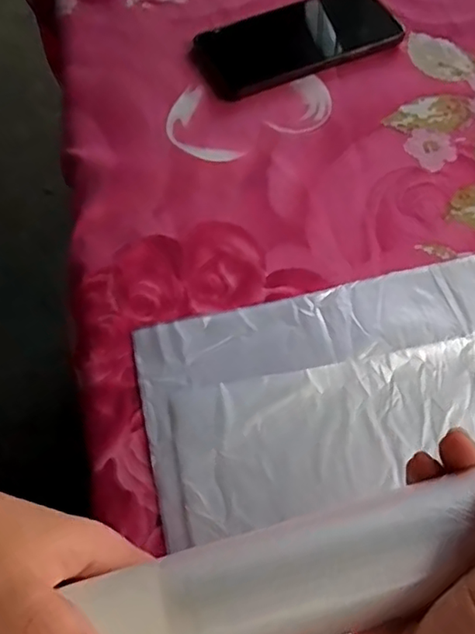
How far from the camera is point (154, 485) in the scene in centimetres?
32.1

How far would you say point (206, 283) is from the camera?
0.381 metres

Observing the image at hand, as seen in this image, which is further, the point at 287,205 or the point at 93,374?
the point at 287,205

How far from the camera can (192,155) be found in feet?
1.400

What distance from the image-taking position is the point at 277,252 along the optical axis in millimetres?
391

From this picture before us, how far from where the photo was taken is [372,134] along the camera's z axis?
17.24 inches

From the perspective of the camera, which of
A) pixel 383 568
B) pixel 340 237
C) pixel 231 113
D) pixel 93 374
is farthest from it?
pixel 231 113

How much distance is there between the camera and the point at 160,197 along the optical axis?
1.346ft

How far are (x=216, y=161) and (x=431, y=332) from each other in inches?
7.61

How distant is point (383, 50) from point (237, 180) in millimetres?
176

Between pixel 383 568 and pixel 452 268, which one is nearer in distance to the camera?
pixel 383 568

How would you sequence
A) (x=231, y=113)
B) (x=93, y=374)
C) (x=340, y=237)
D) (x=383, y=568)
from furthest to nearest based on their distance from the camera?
(x=231, y=113) → (x=340, y=237) → (x=93, y=374) → (x=383, y=568)

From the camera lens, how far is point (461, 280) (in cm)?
37.9

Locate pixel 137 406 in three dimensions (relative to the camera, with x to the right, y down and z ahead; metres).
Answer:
(-0.060, 0.054, 0.347)

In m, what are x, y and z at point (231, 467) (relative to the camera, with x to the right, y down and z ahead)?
(-0.003, 0.084, 0.324)

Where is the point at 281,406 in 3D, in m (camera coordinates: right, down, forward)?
(0.026, 0.053, 0.340)

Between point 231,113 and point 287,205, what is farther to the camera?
point 231,113

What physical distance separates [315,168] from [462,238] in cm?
11.3

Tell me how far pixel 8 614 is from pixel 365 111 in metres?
0.403

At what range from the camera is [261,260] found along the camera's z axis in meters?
0.389

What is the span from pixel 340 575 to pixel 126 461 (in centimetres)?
16.8

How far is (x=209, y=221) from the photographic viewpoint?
15.93 inches

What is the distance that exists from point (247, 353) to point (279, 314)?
0.114 ft
